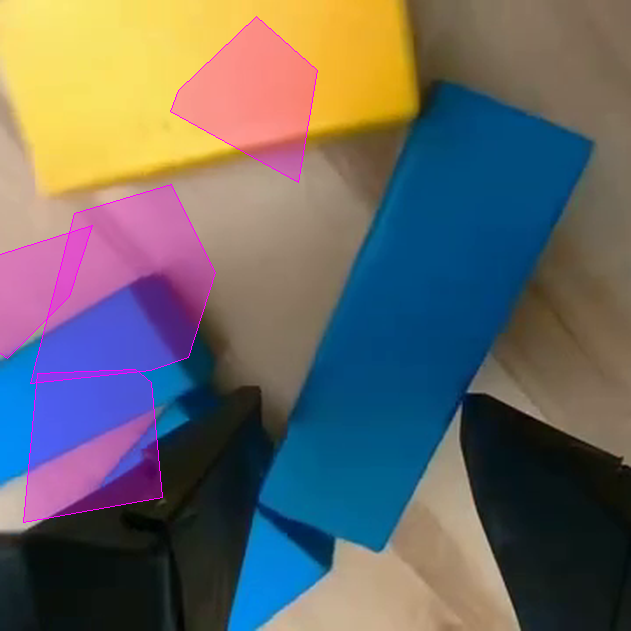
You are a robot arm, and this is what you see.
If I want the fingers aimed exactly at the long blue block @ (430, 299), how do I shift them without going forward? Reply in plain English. Shift it 0.9 centimetres to the right and 2.6 centimetres up.
